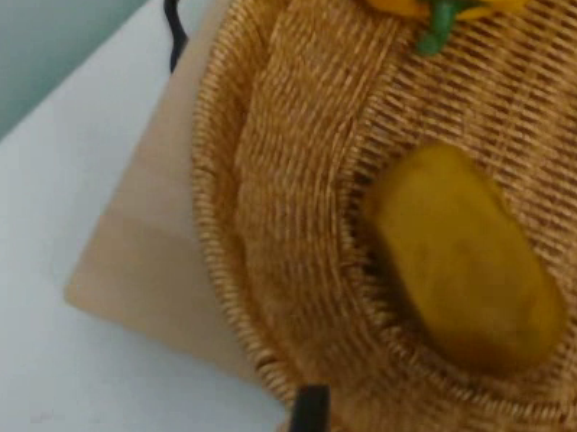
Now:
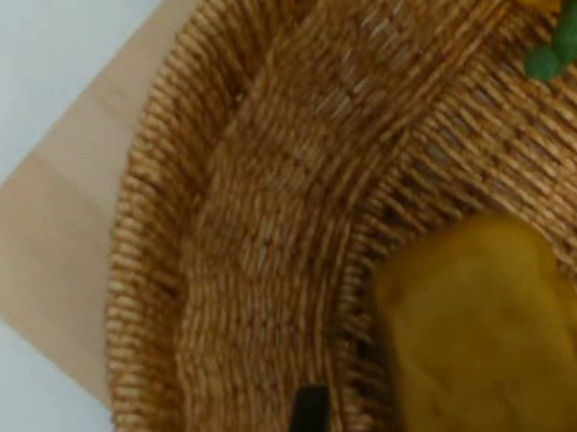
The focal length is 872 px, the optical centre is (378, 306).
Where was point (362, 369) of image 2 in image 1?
[369, 282]
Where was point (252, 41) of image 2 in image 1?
[243, 76]
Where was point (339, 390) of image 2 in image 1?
[357, 301]
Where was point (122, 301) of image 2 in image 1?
[212, 243]
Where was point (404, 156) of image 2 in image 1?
[357, 137]
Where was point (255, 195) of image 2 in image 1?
[267, 183]
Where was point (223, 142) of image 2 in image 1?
[241, 144]
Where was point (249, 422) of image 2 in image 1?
[305, 330]
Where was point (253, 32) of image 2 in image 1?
[243, 70]
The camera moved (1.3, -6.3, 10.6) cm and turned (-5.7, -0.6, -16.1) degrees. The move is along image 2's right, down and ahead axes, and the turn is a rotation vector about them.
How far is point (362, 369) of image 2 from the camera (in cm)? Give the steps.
Same point in image 1: (369, 282)
Lens distortion: small
Without the rotation = (369, 282) rotated by (5.7, 0.6, 16.1) degrees = (397, 196)
Disparity in y = 196 - 369 = -173 px
Pixels from centre = 196 - 306 = -110 px
Depth = (focal length * move down - pixels from centre * move ahead) / disparity = (872 * (-6.3) - (-110) * 10.6) / (-173) = (-5493.6 - (-1166)) / (-173) = -4327.6 / (-173) = 25.0 cm
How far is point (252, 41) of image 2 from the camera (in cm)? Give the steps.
Same point in image 1: (243, 76)
Lens distortion: small
Without the rotation = (243, 76) rotated by (5.7, 0.6, 16.1) degrees = (331, -47)
Disparity in y = -47 - 41 = -88 px
Pixels from centre = -47 - 306 = -353 px
Depth = (focal length * move down - pixels from centre * move ahead) / disparity = (872 * (-6.3) - (-353) * 10.6) / (-88) = (-5493.6 - (-3741.8)) / (-88) = -1751.8 / (-88) = 19.9 cm
